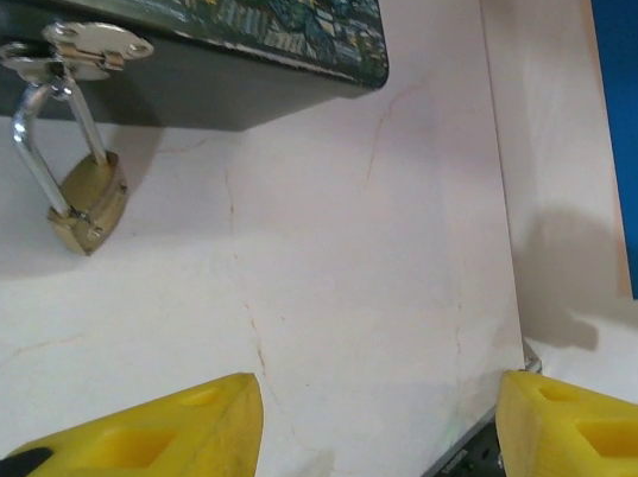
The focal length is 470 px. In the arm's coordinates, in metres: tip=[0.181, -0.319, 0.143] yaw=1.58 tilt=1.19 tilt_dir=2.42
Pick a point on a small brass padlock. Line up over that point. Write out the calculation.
Small brass padlock: pixel (89, 203)
Going straight down, the gripper lands at: (64, 381)
Offset right in the picture ~ -0.014 m (measured in the arm's xy plane; from this camera angle, the point appears right of the landing spot)
Offset up in the picture ~ 0.055 m
Picture right, in the arm's axes = (cos(yaw), sin(yaw)) = (cos(1.58), sin(1.58)) = (-0.009, 1.000)
Picture up, in the arm's axes = (-sin(yaw), cos(yaw)) = (-1.000, -0.009)
Move = offset right * picture right + offset up * picture up = -0.014 * (-0.009, 1.000) + 0.055 * (-1.000, -0.009) = (-0.055, -0.014) m
Target = tip + move = (0.181, -0.319) + (-0.055, -0.014) = (0.126, -0.333) m
Distance to move = sqrt((-0.055)**2 + (-0.014)**2) = 0.057 m
Lined up before the move (within 0.02 m)? 0.057 >= 0.02, so no
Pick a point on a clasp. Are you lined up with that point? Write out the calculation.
Clasp: pixel (74, 45)
Going straight down, the gripper lands at: (64, 381)
Offset right in the picture ~ -0.046 m (measured in the arm's xy plane; from this camera angle, the point appears right of the landing spot)
Offset up in the picture ~ 0.073 m
Picture right, in the arm's axes = (cos(yaw), sin(yaw)) = (cos(1.58), sin(1.58)) = (-0.009, 1.000)
Picture up, in the arm's axes = (-sin(yaw), cos(yaw)) = (-1.000, -0.009)
Move = offset right * picture right + offset up * picture up = -0.046 * (-0.009, 1.000) + 0.073 * (-1.000, -0.009) = (-0.073, -0.047) m
Target = tip + move = (0.181, -0.319) + (-0.073, -0.047) = (0.108, -0.366) m
Distance to move = sqrt((-0.073)**2 + (-0.047)**2) = 0.087 m
Lined up (within 0.02 m)? 0.087 >= 0.02, so no
